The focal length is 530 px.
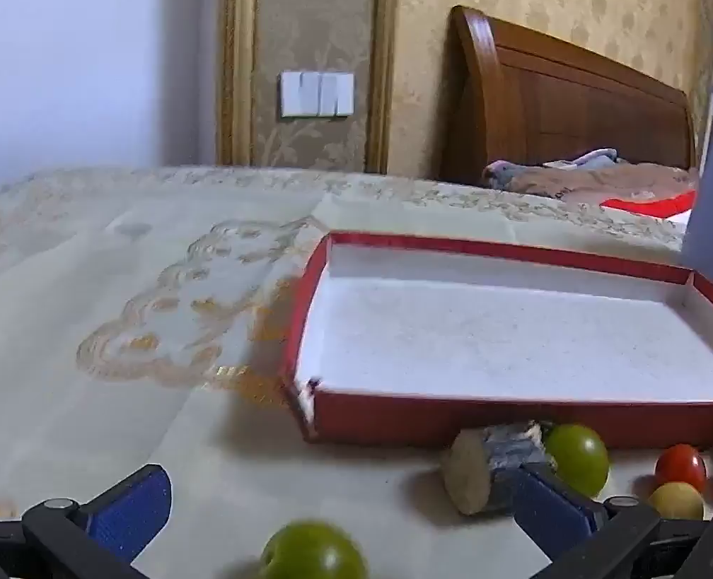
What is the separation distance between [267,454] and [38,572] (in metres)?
0.147

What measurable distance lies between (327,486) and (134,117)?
91.5cm

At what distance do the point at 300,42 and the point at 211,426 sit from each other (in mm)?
927

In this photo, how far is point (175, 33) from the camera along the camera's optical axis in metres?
0.901

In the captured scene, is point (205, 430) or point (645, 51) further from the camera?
point (645, 51)

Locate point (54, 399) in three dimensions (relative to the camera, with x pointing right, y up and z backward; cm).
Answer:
(-16.5, -5.7, -25.2)

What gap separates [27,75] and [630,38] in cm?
209.8

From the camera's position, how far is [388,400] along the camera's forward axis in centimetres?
20.5

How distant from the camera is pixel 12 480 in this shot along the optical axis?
19.1 cm

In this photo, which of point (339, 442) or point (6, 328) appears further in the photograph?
point (6, 328)

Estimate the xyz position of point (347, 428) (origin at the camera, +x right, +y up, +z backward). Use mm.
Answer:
(-4, -57, -214)

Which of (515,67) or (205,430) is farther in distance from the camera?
(515,67)

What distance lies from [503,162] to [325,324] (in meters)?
1.053

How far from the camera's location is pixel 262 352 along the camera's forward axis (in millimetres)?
292

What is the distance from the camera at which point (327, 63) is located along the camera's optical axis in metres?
1.028

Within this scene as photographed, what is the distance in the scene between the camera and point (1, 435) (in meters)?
0.220

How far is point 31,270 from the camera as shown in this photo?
42.2cm

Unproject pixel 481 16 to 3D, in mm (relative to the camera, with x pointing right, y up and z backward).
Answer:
(320, 706, -1209)

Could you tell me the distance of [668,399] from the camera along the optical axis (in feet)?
0.826

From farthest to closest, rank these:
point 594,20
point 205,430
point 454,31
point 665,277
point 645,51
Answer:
point 645,51
point 594,20
point 454,31
point 665,277
point 205,430

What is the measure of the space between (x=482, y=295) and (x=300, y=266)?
138mm

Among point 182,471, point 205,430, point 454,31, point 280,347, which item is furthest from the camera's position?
point 454,31

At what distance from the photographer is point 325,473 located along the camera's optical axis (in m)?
0.210
